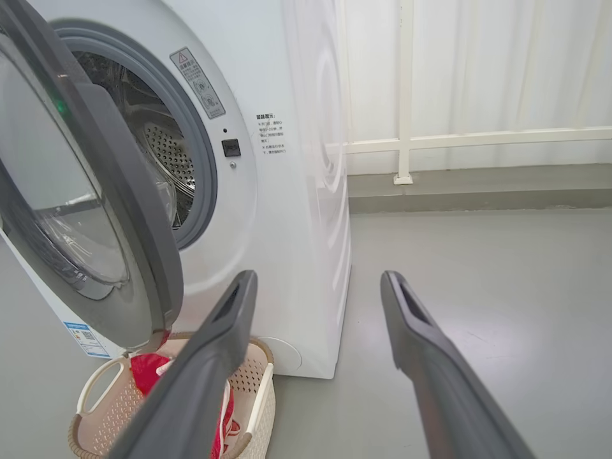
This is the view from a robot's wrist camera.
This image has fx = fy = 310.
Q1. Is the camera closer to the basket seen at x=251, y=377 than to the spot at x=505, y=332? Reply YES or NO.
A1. YES.

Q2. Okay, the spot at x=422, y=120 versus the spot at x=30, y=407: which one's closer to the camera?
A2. The spot at x=30, y=407.

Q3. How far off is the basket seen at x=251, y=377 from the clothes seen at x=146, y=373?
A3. 18.3 cm.

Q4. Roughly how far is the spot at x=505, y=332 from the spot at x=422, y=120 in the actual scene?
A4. 82.5 cm.

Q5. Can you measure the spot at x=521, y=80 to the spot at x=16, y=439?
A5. 166.7 cm.

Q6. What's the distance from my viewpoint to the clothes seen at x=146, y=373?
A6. 54.4 cm.

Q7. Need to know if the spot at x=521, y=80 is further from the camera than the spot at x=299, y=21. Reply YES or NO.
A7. YES.

